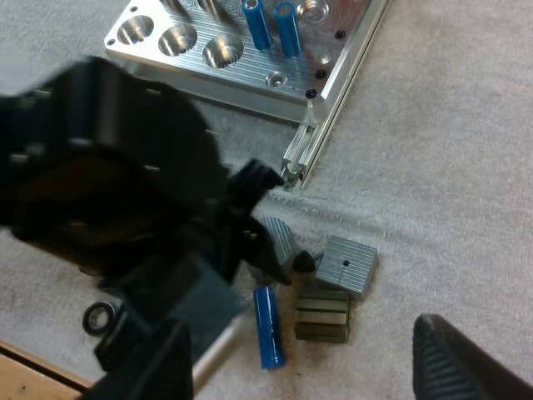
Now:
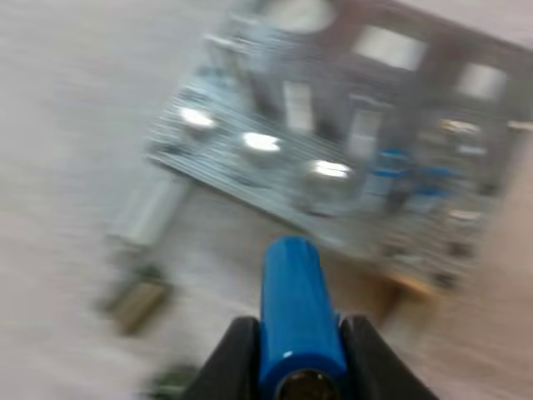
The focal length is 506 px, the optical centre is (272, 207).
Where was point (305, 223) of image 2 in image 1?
[207, 72]
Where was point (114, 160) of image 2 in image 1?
hidden
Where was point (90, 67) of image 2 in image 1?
[74, 25]
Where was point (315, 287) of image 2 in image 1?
on the gripper
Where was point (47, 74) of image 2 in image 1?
[44, 33]
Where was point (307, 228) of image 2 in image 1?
[208, 75]
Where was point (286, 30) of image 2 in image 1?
out of view
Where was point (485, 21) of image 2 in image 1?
out of view
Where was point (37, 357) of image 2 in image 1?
hidden
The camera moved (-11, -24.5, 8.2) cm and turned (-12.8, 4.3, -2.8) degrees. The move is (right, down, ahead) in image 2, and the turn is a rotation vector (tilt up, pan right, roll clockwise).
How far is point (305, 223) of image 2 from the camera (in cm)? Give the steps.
Same point in image 1: (207, 72)
Lens distortion: small
Corrected for the turn = (207, 72) rotated by (12.8, -4.3, 2.8) degrees = (170, -66)
Parallax in y = -66 - 223 = -289 px
Pixels from centre = -66 - 207 = -273 px
Depth = (focal length × move down - pixels from centre × move ahead) / parallax = (506 × (-24.5) - (-273) × 8.2) / (-289) = (-12397 - (-2238.6)) / (-289) = -10158.4 / (-289) = 35.2 cm
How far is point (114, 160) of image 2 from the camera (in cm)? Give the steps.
Same point in image 1: hidden, so can't triangulate
Estimated depth ≈ 43.9 cm
